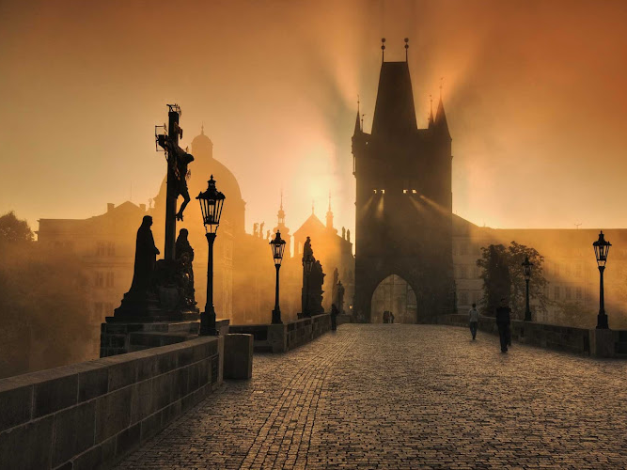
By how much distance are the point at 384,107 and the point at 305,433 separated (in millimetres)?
58677

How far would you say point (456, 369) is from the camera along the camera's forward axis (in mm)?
14198

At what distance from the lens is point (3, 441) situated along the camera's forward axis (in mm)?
4116

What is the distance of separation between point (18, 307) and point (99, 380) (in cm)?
4801

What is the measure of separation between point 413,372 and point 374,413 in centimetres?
515

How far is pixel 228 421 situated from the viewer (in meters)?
8.02

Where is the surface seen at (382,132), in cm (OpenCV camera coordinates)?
(653, -979, 6314)

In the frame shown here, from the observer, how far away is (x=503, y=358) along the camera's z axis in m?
17.3

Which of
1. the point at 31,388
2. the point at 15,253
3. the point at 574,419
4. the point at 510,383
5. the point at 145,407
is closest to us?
the point at 31,388

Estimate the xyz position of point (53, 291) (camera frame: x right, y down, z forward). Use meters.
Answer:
(-20.49, 4.47, 52.75)

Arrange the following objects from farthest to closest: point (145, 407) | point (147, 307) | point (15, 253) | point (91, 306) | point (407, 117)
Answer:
point (91, 306)
point (407, 117)
point (15, 253)
point (147, 307)
point (145, 407)

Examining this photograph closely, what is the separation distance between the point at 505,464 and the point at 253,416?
3.46 meters

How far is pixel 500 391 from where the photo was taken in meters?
10.8

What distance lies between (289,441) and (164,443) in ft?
4.19

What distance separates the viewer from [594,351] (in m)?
18.1

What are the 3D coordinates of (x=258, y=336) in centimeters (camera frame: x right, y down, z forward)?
(-156, 292, 1911)

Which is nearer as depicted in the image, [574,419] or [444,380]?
[574,419]

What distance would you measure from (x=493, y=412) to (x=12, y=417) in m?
6.28

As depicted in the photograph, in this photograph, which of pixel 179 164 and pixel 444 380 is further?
pixel 179 164

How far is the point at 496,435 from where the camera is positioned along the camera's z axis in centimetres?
720

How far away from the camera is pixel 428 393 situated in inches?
412

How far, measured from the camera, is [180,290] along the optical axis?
16.6 m

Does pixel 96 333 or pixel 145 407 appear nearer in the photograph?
pixel 145 407
